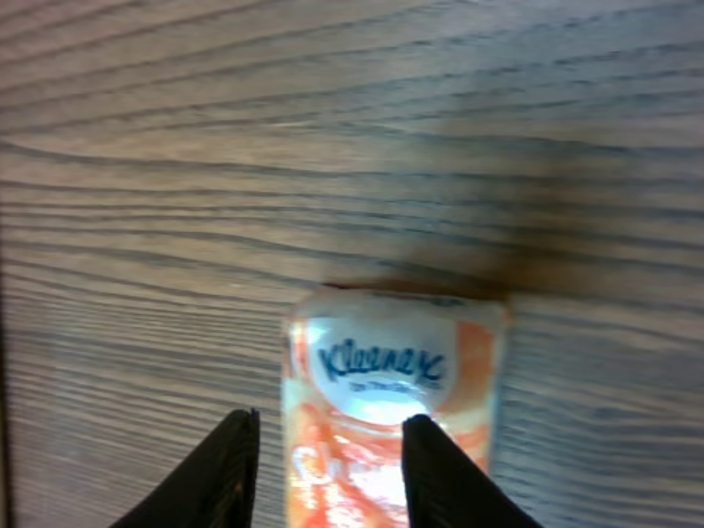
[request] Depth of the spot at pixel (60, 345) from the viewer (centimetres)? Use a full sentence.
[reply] The distance from the camera to the spot at pixel (60, 345) is 17.5 cm.
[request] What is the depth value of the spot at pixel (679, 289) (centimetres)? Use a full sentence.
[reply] From where the picture was taken, the spot at pixel (679, 289) is about 11.4 cm away.
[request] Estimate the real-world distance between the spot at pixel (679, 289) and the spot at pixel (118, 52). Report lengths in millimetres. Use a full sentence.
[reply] The straight-line distance between the spot at pixel (679, 289) and the spot at pixel (118, 52) is 167 mm.
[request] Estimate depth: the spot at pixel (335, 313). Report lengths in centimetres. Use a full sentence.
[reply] The spot at pixel (335, 313) lies at roughly 11.5 cm from the camera.
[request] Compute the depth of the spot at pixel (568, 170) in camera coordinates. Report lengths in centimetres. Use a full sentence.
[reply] Relative to the camera, the spot at pixel (568, 170) sits at a depth of 11.5 cm.
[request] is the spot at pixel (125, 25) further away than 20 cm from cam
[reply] no
